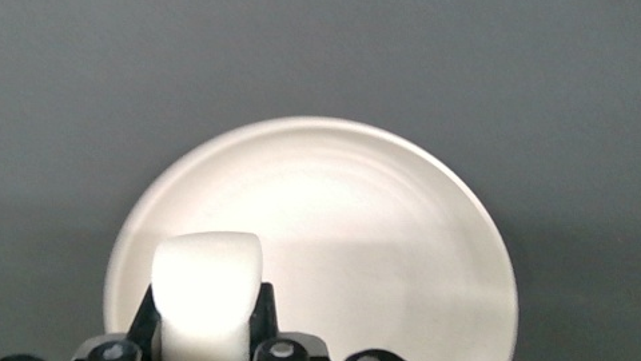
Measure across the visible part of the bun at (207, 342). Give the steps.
Actual span ≈ 2.4 cm
Opposite edges: (160, 342), (250, 342)
Apparent span = 250 − 160 = 90 px
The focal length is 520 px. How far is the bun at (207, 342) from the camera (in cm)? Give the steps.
Depth = focal length × actual span / apparent span = 520 × 2.4 / 90 = 13.9 cm
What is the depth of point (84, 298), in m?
0.28
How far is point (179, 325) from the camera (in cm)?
13.1
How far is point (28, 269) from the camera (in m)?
0.28
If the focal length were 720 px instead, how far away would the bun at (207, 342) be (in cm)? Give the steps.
Depth = focal length × actual span / apparent span = 720 × 2.4 / 90 = 19.2 cm
